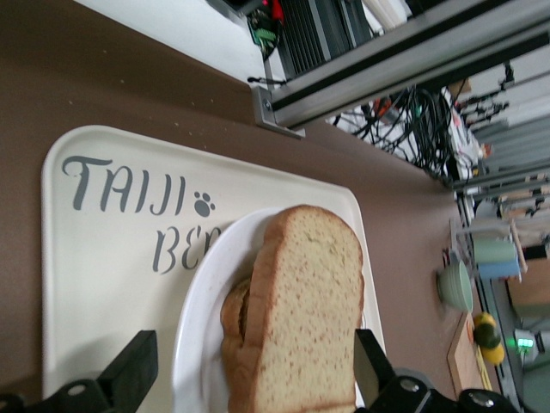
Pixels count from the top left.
the spot at pixel column 366, row 157 camera depth - 56.6 centimetres
the spot at pixel column 197, row 226 camera depth - 24.4 centimetres
closer to camera (the spot at pixel column 360, row 348 vs the spot at pixel column 115, row 380) - the spot at pixel column 115, row 380
the spot at pixel column 174, row 228 observed depth - 22.7 centimetres
